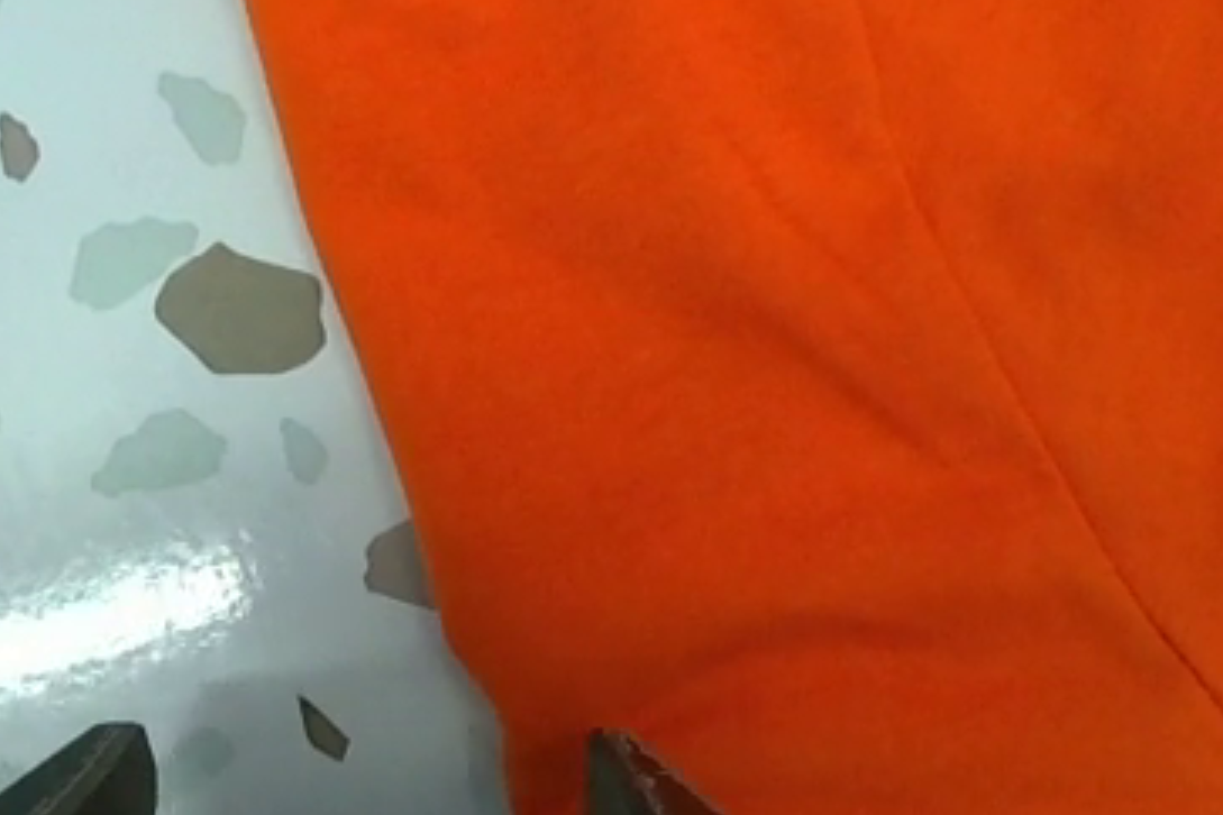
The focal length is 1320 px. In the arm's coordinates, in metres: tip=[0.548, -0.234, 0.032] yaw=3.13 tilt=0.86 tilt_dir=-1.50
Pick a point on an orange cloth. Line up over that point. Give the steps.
Orange cloth: at (897, 163)
Where the gripper would land: (379, 735)
Offset right in the picture ≈ 0.061 m
Offset up in the picture ≈ 0.068 m
Picture right, in the arm's axes = (cos(yaw), sin(yaw)) = (cos(3.13), sin(3.13)) = (-1.000, 0.012)
Picture up, in the arm's axes = (-sin(yaw), cos(yaw)) = (-0.012, -1.000)
Move = offset right × picture right + offset up × picture up = 0.061 × (-1.000, 0.012) + 0.068 × (-0.012, -1.000) = (-0.062, -0.067) m
New position = tip + move = (0.548, -0.234) + (-0.062, -0.067) = (0.486, -0.301) m
Distance to move = √((-0.062)² + (-0.067)²) = 0.091 m
Lined up before moving (within 0.02 m)? 0.091 ≥ 0.02, so no
